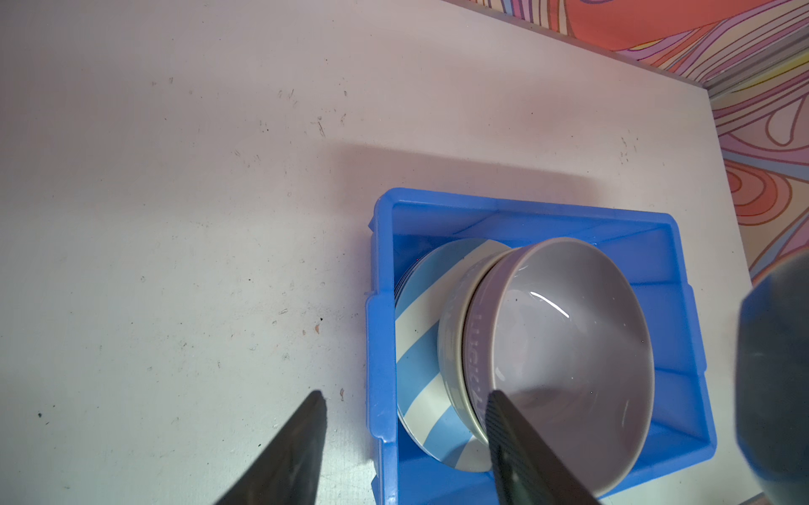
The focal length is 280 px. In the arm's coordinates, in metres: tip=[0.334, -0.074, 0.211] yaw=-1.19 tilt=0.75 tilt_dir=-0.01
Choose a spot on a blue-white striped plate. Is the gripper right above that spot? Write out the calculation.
Blue-white striped plate: at (431, 421)
Where the gripper would land: (336, 348)
Gap right in the picture ≈ 0.078 m
Gap up in the picture ≈ -0.056 m
Picture right, in the arm's axes = (cos(yaw), sin(yaw)) = (cos(-1.19), sin(-1.19)) = (0.372, -0.928)
Picture up, in the arm's axes = (-sin(yaw), cos(yaw)) = (0.928, 0.372)
Move = gap right × picture right + gap up × picture up = 0.078 × (0.372, -0.928) + (-0.056) × (0.928, 0.372) = (-0.023, -0.093) m
Target = tip + move = (0.334, -0.074) + (-0.023, -0.093) = (0.311, -0.167) m
Length of the move = √((-0.023)² + (-0.093)²) = 0.096 m
Lined up (within 0.02 m)? 0.096 ≥ 0.02, so no
